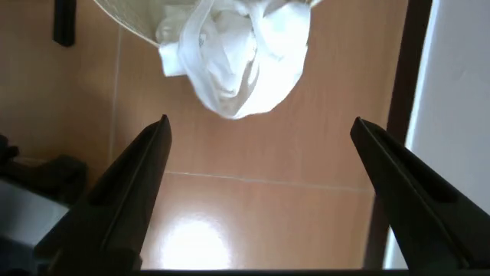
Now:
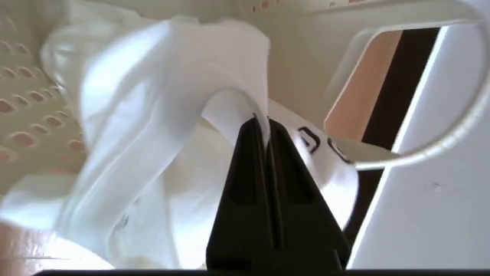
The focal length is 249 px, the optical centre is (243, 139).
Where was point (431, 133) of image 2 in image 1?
[457, 40]
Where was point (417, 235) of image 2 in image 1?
[460, 129]
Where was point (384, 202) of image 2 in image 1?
[428, 115]
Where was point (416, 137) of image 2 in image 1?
[445, 50]
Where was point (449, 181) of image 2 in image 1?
[479, 72]
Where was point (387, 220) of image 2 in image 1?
[433, 129]
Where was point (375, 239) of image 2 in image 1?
[426, 150]
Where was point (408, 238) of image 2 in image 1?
[453, 136]
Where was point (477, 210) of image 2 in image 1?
out of view
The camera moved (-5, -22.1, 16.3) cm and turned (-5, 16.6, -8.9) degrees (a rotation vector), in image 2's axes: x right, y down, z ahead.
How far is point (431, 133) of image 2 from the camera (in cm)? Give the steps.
Same point in image 1: (457, 40)
Lens distortion: too large to triangulate
Depth: about 55.8 cm
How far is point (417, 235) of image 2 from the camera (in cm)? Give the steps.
Same point in image 1: (460, 129)
Lens distortion: too large to triangulate
Depth: about 52.9 cm
